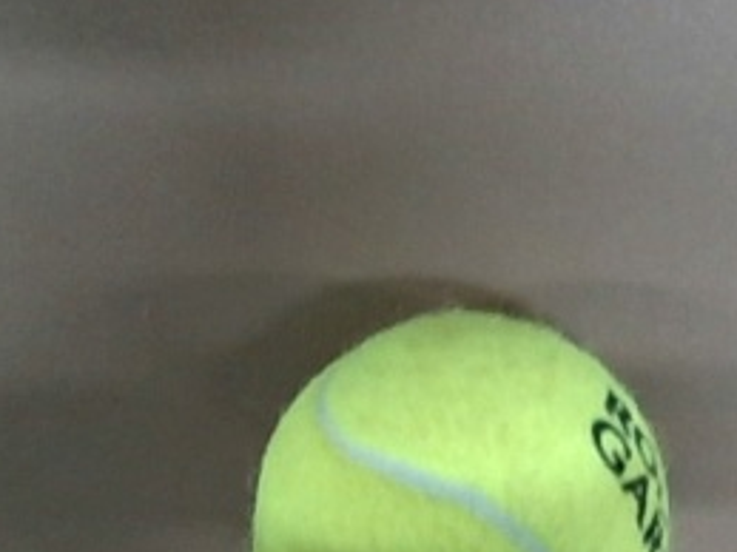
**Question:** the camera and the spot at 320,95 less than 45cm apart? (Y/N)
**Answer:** Y.

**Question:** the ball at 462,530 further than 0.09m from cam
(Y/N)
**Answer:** Y.

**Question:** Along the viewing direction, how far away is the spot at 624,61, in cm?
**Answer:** 17.8cm.

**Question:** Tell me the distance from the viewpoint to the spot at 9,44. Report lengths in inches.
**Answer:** 7.1in.

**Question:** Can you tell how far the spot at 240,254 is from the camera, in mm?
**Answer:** 193mm.

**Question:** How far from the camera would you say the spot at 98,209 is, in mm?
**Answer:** 191mm.

